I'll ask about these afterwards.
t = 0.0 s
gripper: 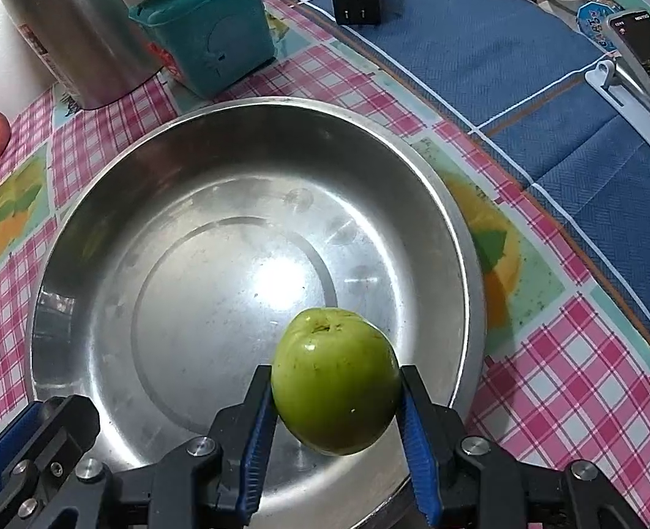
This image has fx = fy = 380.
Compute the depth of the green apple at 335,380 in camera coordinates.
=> About 3.6 in.
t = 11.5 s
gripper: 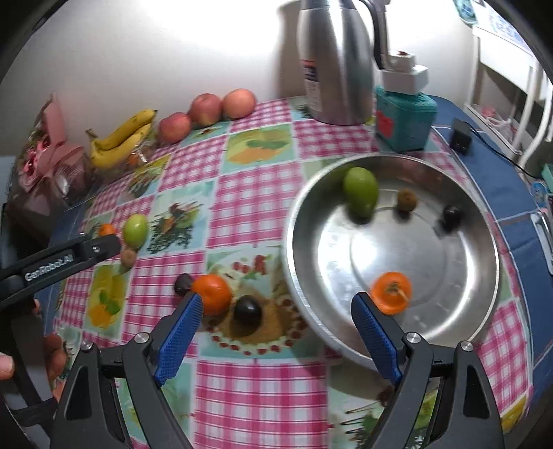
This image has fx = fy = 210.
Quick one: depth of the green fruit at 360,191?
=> About 7.9 in.
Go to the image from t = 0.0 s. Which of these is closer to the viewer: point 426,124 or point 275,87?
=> Point 426,124.
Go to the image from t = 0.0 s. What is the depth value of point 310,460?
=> About 5.8 in.
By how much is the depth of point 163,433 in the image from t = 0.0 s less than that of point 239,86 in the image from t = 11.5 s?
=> 8.9 in.
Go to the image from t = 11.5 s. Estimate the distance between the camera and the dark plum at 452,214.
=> About 6.9 in.
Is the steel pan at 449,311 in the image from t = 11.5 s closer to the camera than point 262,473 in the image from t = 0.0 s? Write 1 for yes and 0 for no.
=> 0
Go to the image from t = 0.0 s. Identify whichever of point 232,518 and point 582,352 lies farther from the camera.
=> Point 582,352.
